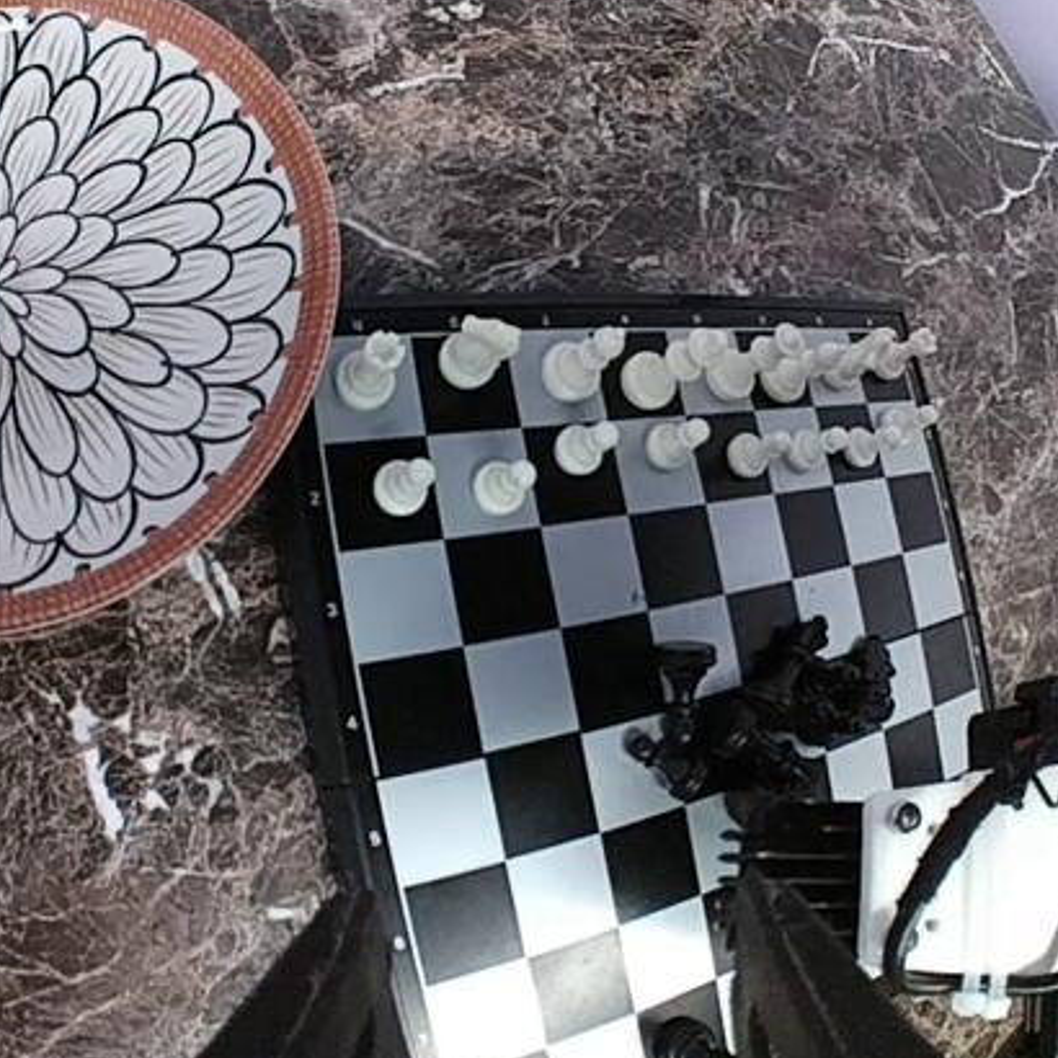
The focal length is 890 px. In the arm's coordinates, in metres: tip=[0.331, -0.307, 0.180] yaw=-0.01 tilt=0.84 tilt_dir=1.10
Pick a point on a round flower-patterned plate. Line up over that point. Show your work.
Round flower-patterned plate: at (37, 236)
Spot straight below the gripper: (300, 809)
Offset right in the image ≈ -0.096 m
Offset up in the image ≈ 0.159 m
Image right, in the arm's axes = (cos(yaw), sin(yaw)) = (cos(-0.01), sin(-0.01)) = (1.000, -0.010)
Image up, in the arm's axes = (-sin(yaw), cos(yaw)) = (0.010, 1.000)
Move = offset right × image right + offset up × image up = -0.096 × (1.000, -0.010) + 0.159 × (0.010, 1.000) = (-0.094, 0.160) m
New position = tip + move = (0.331, -0.307) + (-0.094, 0.160) = (0.237, -0.147) m
Distance to move = √((-0.094)² + 0.160²) = 0.186 m
Lined up already (within 0.02 m)? 0.186 ≥ 0.02, so no
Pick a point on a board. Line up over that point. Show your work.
Board: at (473, 643)
Spot straight below the gripper: (300, 809)
Offset right in the image ≈ 0.047 m
Offset up in the image ≈ 0.049 m
Image right, in the arm's axes = (cos(yaw), sin(yaw)) = (cos(-0.01), sin(-0.01)) = (1.000, -0.010)
Image up, in the arm's axes = (-sin(yaw), cos(yaw)) = (0.010, 1.000)
Move = offset right × image right + offset up × image up = 0.047 × (1.000, -0.010) + 0.049 × (0.010, 1.000) = (0.047, 0.049) m
New position = tip + move = (0.331, -0.307) + (0.047, 0.049) = (0.378, -0.258) m
Distance to move = √(0.047² + 0.049²) = 0.068 m
Lined up already (within 0.02 m)? 0.068 ≥ 0.02, so no
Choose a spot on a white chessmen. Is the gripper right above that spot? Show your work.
White chessmen: at (486, 341)
Spot straight below the gripper: (300, 809)
Offset right in the image ≈ 0.039 m
Offset up in the image ≈ 0.131 m
Image right, in the arm's axes = (cos(yaw), sin(yaw)) = (cos(-0.01), sin(-0.01)) = (1.000, -0.010)
Image up, in the arm's axes = (-sin(yaw), cos(yaw)) = (0.010, 1.000)
Move = offset right × image right + offset up × image up = 0.039 × (1.000, -0.010) + 0.131 × (0.010, 1.000) = (0.040, 0.131) m
New position = tip + move = (0.331, -0.307) + (0.040, 0.131) = (0.371, -0.176) m
Distance to move = √(0.040² + 0.131²) = 0.137 m
Lined up (within 0.02 m)? 0.137 ≥ 0.02, so no
